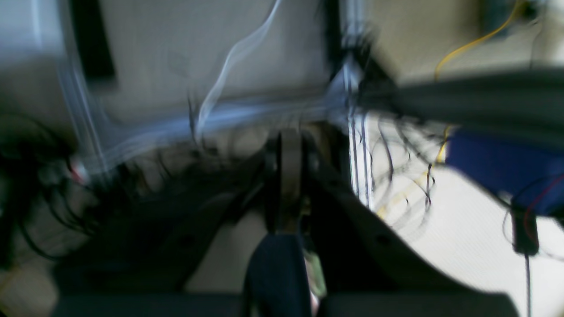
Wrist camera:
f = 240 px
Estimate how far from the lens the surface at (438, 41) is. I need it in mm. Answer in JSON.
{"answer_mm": 381}
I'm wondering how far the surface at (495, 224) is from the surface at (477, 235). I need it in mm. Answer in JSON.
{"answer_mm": 50}
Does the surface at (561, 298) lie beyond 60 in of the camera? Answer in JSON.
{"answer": false}
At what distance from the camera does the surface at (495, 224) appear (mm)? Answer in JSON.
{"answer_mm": 595}
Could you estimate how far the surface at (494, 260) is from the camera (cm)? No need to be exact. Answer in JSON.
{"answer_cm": 62}
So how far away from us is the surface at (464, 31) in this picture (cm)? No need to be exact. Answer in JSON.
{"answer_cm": 38}
